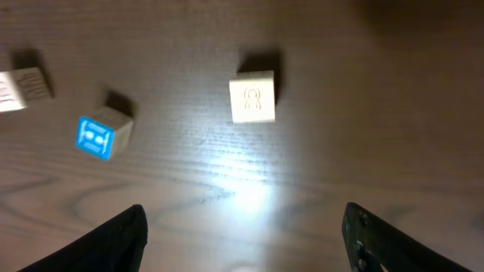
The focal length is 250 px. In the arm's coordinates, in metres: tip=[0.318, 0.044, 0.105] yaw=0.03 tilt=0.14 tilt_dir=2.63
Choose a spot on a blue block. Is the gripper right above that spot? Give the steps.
Blue block: pixel (94, 137)
Where the gripper would land: (257, 127)
Error right in the picture ≈ -0.128 m
Error up in the picture ≈ -0.004 m
Picture right, in the arm's axes = (cos(yaw), sin(yaw)) = (cos(0.03), sin(0.03)) = (1.000, 0.030)
Picture up, in the arm's axes = (-sin(yaw), cos(yaw)) = (-0.030, 1.000)
Move = error right · picture right + error up · picture up = -0.128 · (1.000, 0.030) + (-0.004) · (-0.030, 1.000) = (-0.128, -0.008) m
Goal = tip + move = (0.318, 0.044) + (-0.128, -0.008) = (0.190, 0.036) m
Distance to move = √((-0.128)² + (-0.008)²) = 0.128 m
Lined up (within 0.02 m)? 0.128 ≥ 0.02, so no
